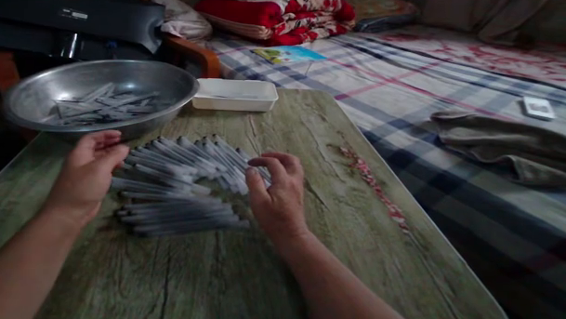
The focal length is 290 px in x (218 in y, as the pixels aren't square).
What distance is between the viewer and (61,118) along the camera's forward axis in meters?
0.51

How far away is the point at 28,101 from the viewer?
0.48 m

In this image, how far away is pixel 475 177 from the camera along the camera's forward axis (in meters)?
0.68

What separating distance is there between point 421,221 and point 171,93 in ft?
1.84

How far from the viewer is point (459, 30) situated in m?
1.90

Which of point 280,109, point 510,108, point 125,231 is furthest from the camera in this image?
point 510,108

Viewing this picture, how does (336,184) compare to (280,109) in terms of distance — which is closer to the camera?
(336,184)

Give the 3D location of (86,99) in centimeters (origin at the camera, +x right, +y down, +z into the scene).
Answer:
(-45.5, -17.4, 57.9)

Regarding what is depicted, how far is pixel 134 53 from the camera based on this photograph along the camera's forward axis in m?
0.90

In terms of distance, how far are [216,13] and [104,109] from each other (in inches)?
37.51

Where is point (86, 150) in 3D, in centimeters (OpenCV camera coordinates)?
(-23.2, -0.9, 31.3)

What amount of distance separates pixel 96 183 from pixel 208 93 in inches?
19.47

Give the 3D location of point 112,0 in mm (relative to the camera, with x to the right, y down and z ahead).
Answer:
(-703, -864, 929)

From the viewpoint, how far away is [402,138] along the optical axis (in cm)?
76.0

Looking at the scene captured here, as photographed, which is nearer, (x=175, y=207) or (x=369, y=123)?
(x=175, y=207)

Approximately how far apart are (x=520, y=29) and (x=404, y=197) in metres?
1.92

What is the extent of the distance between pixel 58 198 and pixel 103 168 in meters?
0.05

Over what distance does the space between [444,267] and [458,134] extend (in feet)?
1.46

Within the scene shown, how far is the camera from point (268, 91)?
2.408ft

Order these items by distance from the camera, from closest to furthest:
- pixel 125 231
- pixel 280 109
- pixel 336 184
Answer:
pixel 125 231 → pixel 336 184 → pixel 280 109

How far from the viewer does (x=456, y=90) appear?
100.3 cm

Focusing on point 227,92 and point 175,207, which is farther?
point 227,92

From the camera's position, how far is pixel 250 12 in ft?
3.39
